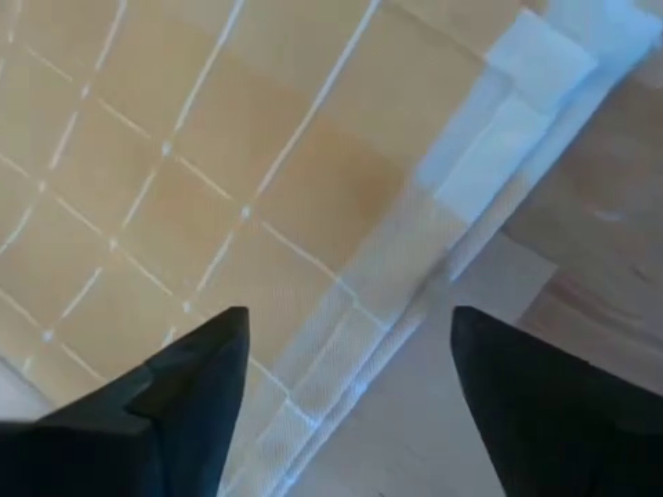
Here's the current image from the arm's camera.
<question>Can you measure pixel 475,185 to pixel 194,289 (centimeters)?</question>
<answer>8.3 centimeters.</answer>
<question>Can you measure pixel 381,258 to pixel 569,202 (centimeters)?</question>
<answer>4.6 centimeters.</answer>
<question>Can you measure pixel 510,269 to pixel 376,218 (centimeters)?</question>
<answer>3.5 centimeters.</answer>
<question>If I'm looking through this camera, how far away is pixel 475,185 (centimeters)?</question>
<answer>10.9 centimeters.</answer>
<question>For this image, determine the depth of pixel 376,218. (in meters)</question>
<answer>0.115 meters.</answer>
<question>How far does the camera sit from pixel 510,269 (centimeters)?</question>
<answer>10.9 centimeters.</answer>
